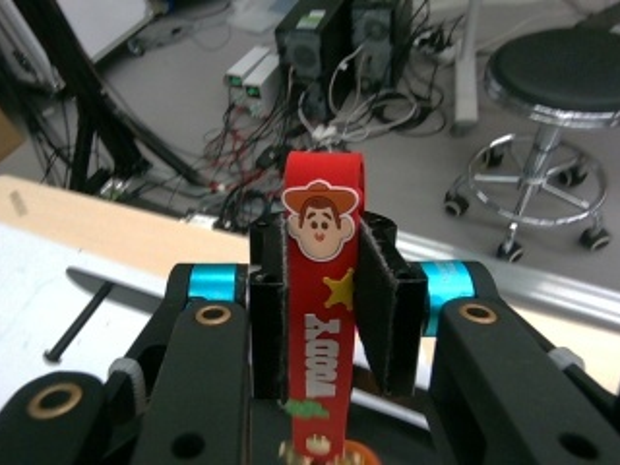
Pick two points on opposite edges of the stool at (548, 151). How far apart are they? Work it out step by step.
True size ≈ 50.5 cm
Edge pixels: (506, 257), (597, 29)
Apparent size = sqrt((597 - 506)^2 + (257 - 29)^2) = 245 px
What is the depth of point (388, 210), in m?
1.19
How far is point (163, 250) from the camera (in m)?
0.48
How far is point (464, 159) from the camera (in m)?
1.25
